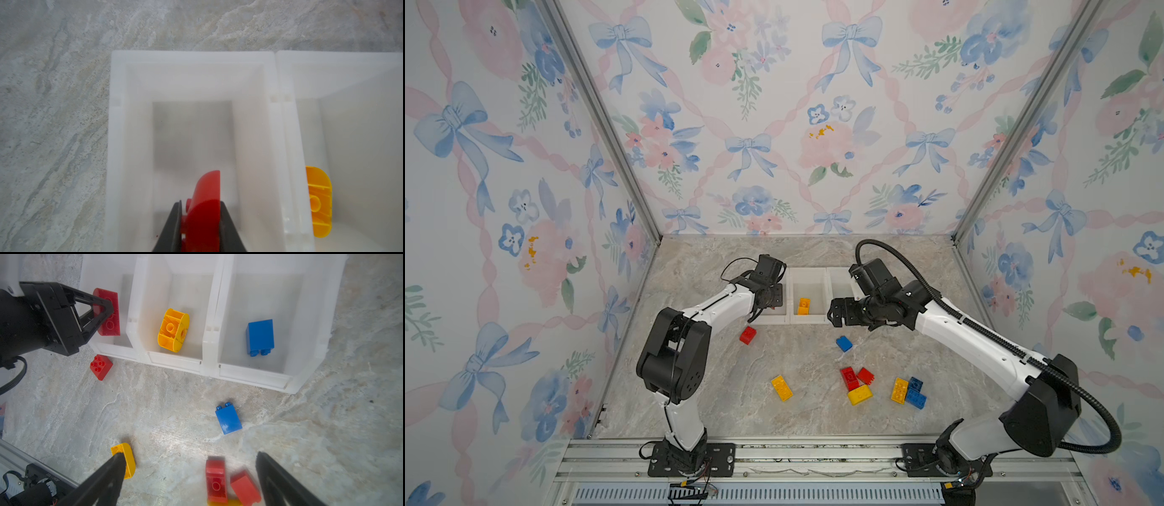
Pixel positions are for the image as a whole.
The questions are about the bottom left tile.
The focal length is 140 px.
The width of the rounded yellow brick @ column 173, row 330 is forty-six millimetres.
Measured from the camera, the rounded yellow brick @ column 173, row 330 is two hundred twenty-nine millimetres away.
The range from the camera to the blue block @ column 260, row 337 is two hundred millimetres.
